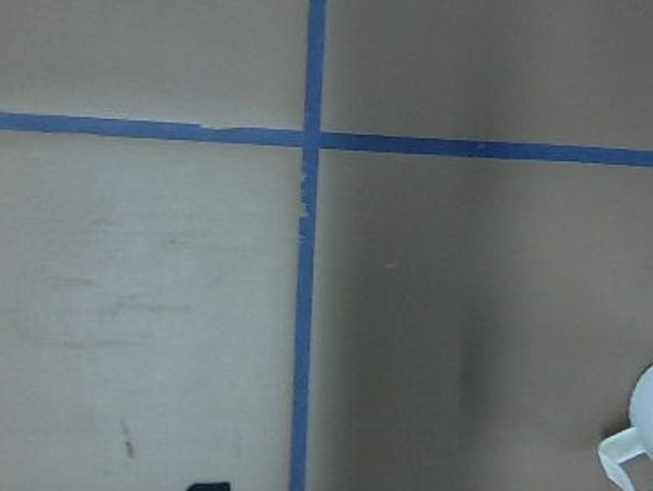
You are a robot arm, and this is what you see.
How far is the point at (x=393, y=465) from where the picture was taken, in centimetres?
53 centimetres, roughly.
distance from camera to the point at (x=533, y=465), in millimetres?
It's roughly 530 millimetres from the lens.
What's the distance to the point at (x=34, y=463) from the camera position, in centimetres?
That's 54 centimetres.
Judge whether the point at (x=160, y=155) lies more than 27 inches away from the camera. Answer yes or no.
no
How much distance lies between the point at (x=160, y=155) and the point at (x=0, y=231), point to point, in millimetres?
~106 millimetres
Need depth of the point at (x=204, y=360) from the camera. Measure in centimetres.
Estimated at 53 centimetres.
